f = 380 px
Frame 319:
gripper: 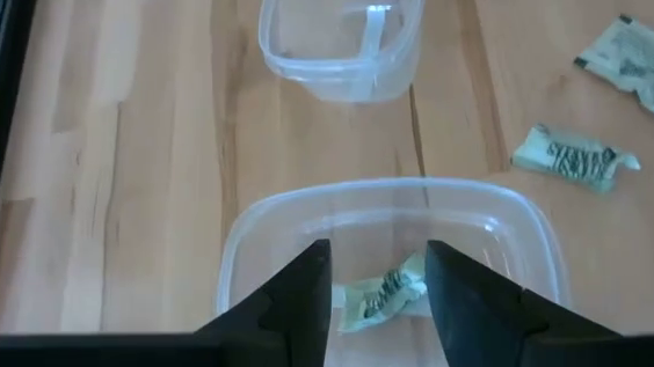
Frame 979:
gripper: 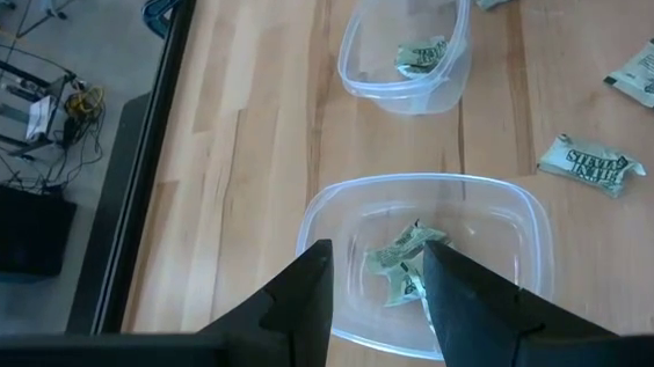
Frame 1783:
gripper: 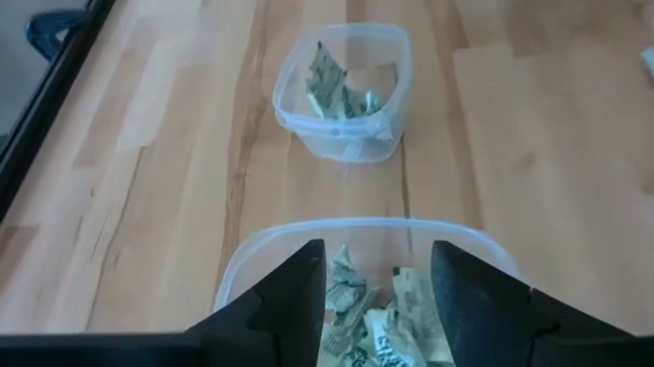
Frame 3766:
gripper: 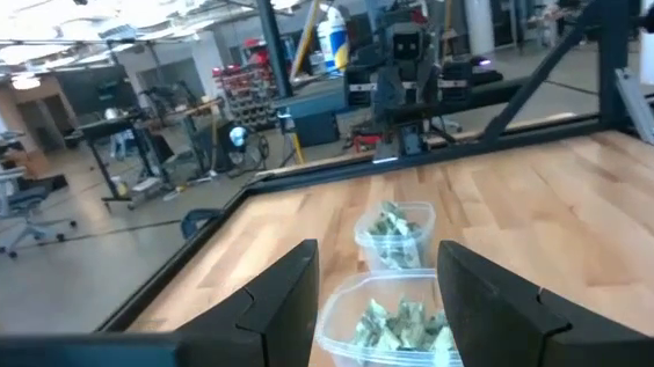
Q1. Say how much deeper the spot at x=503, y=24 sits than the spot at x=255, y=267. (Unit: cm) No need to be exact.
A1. about 264 cm

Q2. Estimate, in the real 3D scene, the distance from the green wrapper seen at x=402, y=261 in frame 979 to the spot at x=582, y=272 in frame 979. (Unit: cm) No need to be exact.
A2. about 10 cm

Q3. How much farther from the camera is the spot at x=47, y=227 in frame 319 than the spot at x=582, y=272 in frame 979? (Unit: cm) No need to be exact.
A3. 11 cm

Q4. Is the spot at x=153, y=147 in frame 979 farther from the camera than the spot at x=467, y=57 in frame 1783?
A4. yes

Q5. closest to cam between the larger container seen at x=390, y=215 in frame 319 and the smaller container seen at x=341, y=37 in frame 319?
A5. the larger container

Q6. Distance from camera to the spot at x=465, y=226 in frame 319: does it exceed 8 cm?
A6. yes

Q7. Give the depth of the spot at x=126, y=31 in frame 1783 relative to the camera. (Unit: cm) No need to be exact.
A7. about 45 cm

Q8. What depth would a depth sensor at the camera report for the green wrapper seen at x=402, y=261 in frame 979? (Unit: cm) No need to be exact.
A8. about 23 cm

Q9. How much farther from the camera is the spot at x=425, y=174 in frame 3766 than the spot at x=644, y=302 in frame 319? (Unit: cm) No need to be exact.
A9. 34 cm

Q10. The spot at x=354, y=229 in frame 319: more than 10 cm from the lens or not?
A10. yes

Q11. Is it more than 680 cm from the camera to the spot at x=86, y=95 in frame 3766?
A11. no

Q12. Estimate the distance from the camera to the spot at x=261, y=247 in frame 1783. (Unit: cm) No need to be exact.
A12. about 25 cm

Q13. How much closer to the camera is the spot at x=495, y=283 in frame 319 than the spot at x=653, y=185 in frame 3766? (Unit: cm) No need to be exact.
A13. 27 cm

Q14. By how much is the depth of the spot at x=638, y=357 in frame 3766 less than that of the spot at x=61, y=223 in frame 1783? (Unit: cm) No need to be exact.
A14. 28 cm

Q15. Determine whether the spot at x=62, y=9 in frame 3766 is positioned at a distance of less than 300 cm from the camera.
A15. no

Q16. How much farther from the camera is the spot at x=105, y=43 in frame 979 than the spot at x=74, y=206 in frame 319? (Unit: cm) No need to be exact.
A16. 266 cm

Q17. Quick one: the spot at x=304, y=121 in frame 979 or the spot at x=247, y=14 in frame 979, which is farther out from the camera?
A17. the spot at x=247, y=14 in frame 979

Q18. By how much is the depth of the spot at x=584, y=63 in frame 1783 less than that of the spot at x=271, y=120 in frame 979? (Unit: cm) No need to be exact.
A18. 12 cm

